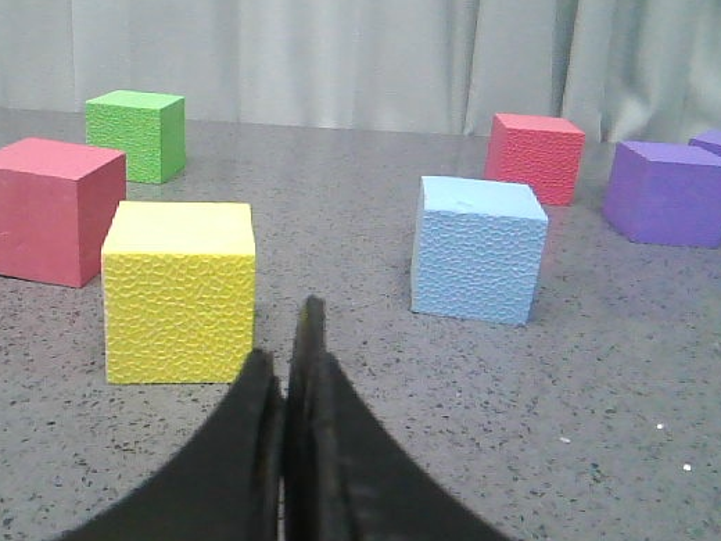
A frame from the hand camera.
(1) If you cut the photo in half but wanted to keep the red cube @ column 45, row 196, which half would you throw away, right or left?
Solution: Right.
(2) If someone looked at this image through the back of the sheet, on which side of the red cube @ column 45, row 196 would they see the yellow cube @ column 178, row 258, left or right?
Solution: Left.
